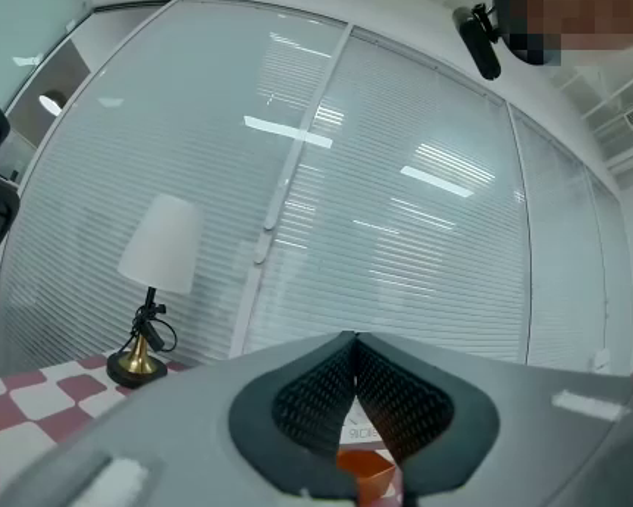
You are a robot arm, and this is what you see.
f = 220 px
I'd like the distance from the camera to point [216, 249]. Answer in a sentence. From where the picture was taken, point [216, 249] is about 618 millimetres away.
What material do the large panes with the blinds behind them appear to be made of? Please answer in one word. Glass
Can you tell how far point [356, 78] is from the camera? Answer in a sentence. From the viewpoint of this photo, point [356, 78] is 761 millimetres away.
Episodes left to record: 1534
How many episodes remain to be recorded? 1534 episodes
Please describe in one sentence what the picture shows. The picture shows a gripper with dark, textured fingers in front of an orange object, with a white-shaded lamp on a red and white checked surface and large glass panes with blinds in the background.
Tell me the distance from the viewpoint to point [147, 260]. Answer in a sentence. From the viewpoint of this photo, point [147, 260] is 376 millimetres away.
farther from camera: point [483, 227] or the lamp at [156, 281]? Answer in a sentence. Ranking point [483, 227] and the lamp at [156, 281] by depth, the farther comes out as point [483, 227].
